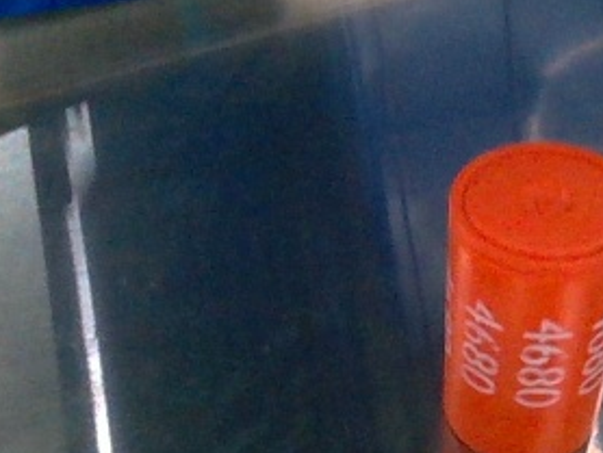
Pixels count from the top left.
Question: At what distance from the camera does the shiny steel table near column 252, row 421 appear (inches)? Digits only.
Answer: 10.9

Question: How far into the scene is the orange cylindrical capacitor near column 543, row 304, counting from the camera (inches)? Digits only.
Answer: 8.3

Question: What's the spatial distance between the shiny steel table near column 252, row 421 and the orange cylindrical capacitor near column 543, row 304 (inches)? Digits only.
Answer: 4.3

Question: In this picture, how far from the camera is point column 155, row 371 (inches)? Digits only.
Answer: 11.8

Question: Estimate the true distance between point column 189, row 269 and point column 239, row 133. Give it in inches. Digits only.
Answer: 3.9

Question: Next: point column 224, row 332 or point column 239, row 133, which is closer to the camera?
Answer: point column 224, row 332

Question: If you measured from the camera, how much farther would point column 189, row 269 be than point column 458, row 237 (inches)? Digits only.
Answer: 4.8

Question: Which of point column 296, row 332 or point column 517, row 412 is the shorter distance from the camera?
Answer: point column 517, row 412

